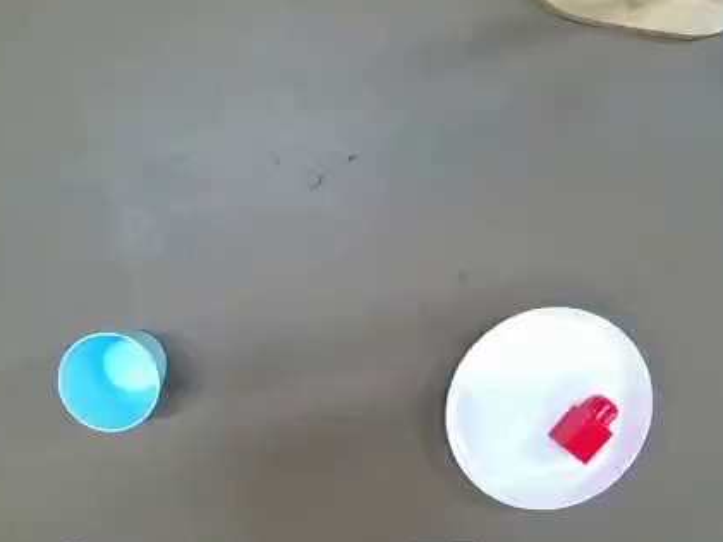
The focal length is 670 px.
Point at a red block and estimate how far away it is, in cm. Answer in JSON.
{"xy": [584, 429], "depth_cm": 57.6}
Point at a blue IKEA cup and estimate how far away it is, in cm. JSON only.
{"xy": [110, 369], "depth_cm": 57.0}
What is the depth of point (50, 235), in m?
0.56
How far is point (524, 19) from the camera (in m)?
0.54
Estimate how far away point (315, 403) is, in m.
0.59
